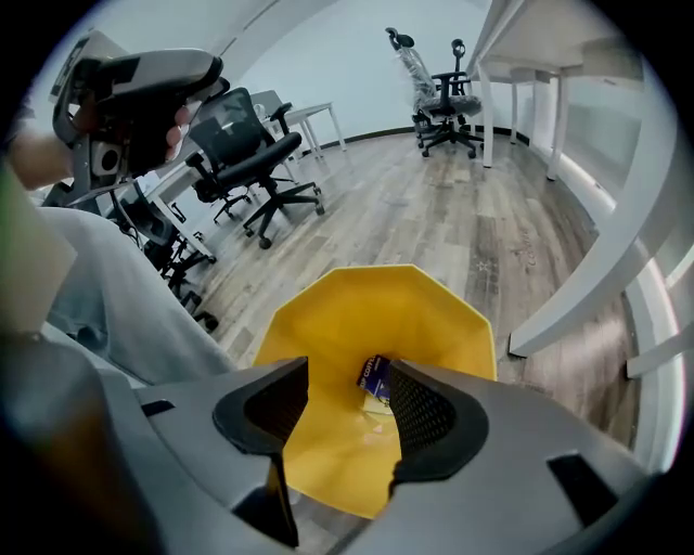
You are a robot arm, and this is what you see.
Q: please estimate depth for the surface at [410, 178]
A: 0.916 m
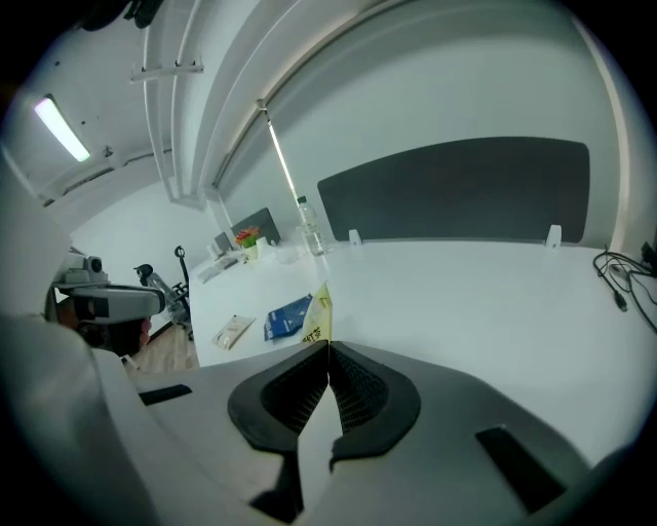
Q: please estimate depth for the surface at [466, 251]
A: 0.297 m
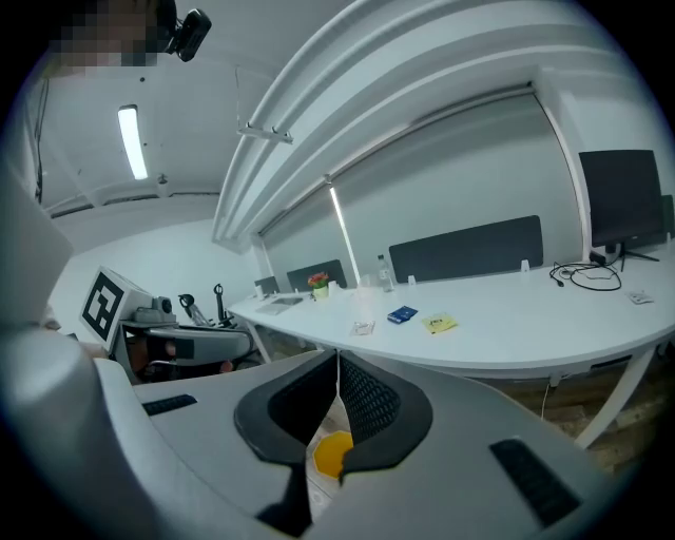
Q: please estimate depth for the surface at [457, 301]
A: 0.537 m
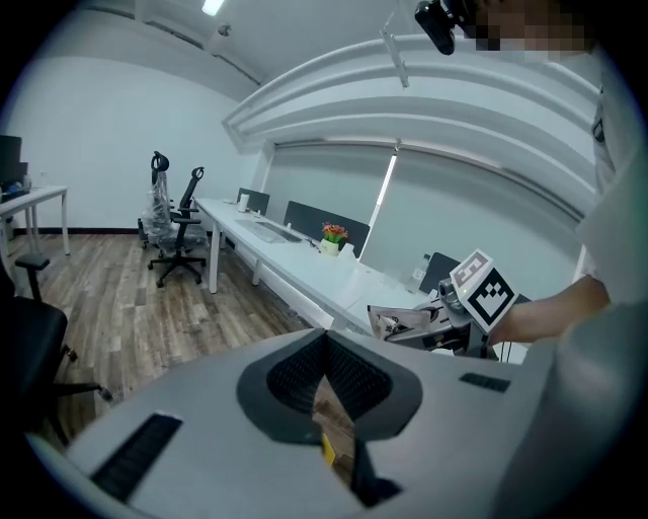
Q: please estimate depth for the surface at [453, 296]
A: 0.176 m
